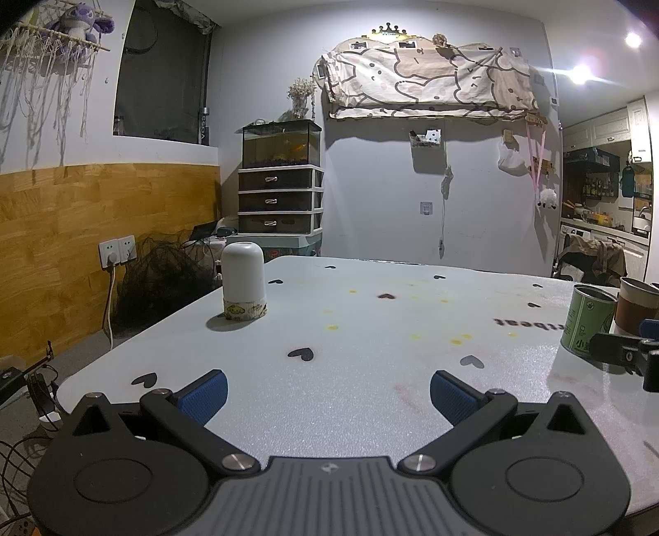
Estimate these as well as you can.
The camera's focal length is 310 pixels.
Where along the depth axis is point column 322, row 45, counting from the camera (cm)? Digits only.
108.2
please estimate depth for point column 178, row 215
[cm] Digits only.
115.7
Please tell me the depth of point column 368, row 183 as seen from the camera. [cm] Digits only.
126.9
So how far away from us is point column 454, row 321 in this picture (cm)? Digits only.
41.9
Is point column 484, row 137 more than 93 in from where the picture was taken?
nope
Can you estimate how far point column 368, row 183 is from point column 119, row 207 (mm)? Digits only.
1008
